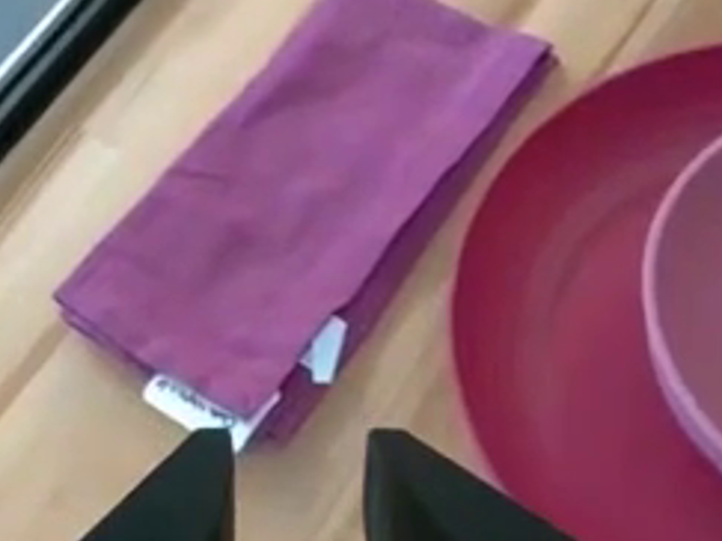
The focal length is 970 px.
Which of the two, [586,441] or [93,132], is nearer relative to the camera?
[586,441]

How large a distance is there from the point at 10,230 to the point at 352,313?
18.1 centimetres

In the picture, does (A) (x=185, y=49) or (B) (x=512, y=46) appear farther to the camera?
(A) (x=185, y=49)

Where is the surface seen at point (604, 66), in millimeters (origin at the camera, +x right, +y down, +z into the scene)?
(109, -93, 464)

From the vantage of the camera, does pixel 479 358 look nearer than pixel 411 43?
Yes

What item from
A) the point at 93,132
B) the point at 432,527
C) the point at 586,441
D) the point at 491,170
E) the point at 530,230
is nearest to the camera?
the point at 432,527

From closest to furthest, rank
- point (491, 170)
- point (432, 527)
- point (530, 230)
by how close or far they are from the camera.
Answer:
point (432, 527) < point (530, 230) < point (491, 170)

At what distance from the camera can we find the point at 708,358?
359mm

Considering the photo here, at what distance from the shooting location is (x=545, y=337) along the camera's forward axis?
394 millimetres

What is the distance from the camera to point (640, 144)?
0.42 metres

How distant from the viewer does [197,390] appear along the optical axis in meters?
0.39

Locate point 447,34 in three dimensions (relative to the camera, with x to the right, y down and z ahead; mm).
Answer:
(39, -112, 472)

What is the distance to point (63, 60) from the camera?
49.1 cm

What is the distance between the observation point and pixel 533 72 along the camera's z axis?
452 mm

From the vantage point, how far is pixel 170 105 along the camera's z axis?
483 mm

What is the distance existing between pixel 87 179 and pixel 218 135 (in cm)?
7.2

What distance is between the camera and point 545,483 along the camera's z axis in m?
0.36

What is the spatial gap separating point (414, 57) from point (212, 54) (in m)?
0.10

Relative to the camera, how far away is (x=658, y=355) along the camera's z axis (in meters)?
0.31

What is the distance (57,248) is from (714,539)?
0.31m

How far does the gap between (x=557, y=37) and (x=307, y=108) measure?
0.12 m

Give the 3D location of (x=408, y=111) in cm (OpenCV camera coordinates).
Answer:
(2.0, -7.3, 45.3)

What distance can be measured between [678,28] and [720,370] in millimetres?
181
